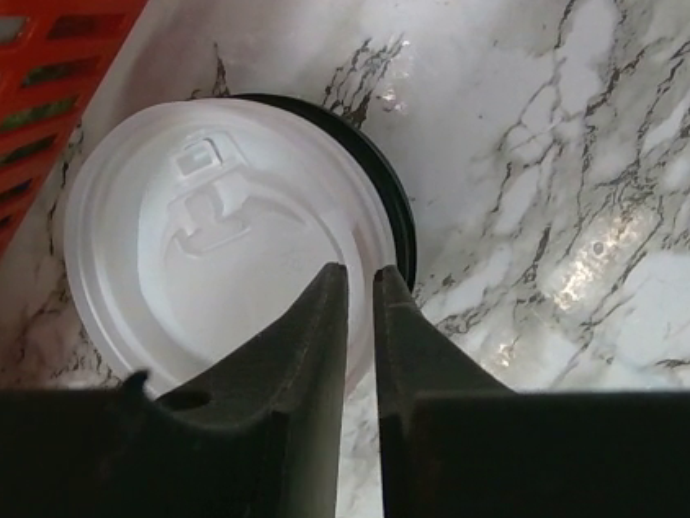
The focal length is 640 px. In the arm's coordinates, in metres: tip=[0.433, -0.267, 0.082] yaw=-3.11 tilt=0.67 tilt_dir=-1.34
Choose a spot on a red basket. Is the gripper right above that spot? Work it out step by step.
Red basket: pixel (8, 61)
Going straight down, the gripper lands at: (370, 258)
Gap right in the picture ~ -0.073 m
Gap up in the picture ~ 0.050 m
Picture right, in the arm's axes = (cos(yaw), sin(yaw)) = (cos(-3.11), sin(-3.11)) = (-1.000, -0.032)
Picture up, in the arm's axes = (-sin(yaw), cos(yaw)) = (0.032, -1.000)
Move = gap right * picture right + gap up * picture up = -0.073 * (-1.000, -0.032) + 0.050 * (0.032, -1.000) = (0.075, -0.048) m
New position = tip + move = (0.433, -0.267) + (0.075, -0.048) = (0.508, -0.315) m
Length of the move = sqrt(0.075**2 + (-0.048)**2) = 0.089 m
Lined up (within 0.02 m)? 0.089 >= 0.02, so no
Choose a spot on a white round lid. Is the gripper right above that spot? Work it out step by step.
White round lid: pixel (228, 229)
Going straight down, the gripper lands at: (370, 258)
Gap right in the picture ~ -0.040 m
Gap up in the picture ~ 0.005 m
Picture right, in the arm's axes = (cos(yaw), sin(yaw)) = (cos(-3.11), sin(-3.11)) = (-1.000, -0.032)
Picture up, in the arm's axes = (-sin(yaw), cos(yaw)) = (0.032, -1.000)
Move = gap right * picture right + gap up * picture up = -0.040 * (-1.000, -0.032) + 0.005 * (0.032, -1.000) = (0.040, -0.004) m
New position = tip + move = (0.433, -0.267) + (0.040, -0.004) = (0.473, -0.271) m
Length of the move = sqrt(0.040**2 + (-0.004)**2) = 0.040 m
Lined up (within 0.02 m)? 0.040 >= 0.02, so no
